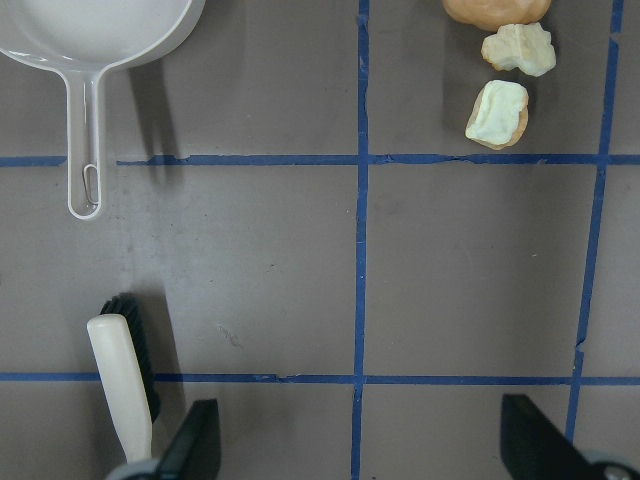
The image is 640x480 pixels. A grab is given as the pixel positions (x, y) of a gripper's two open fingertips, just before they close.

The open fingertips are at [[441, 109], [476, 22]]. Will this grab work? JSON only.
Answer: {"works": false, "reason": "misses"}

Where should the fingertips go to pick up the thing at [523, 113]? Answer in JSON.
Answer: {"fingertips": [[454, 99], [531, 134]]}

